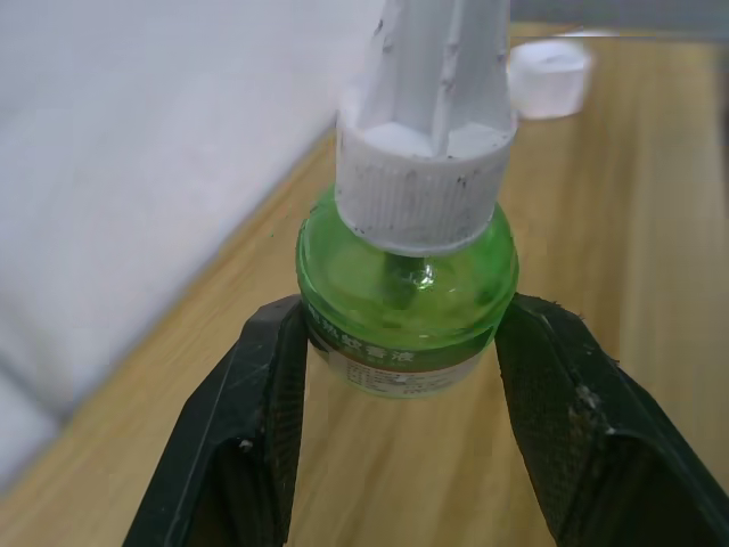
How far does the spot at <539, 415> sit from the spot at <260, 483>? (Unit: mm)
Around 45 mm, point to point.
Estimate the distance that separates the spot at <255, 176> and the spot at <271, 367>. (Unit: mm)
About 282 mm apart.
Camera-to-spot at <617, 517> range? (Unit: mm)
I'd say 60 mm.
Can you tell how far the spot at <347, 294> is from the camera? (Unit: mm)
The spot at <347, 294> sits about 74 mm away.
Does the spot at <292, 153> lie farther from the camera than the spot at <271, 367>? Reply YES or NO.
YES
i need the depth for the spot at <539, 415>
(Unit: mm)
74 mm or so.
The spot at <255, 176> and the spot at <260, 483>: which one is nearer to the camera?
The spot at <260, 483>, it seems.
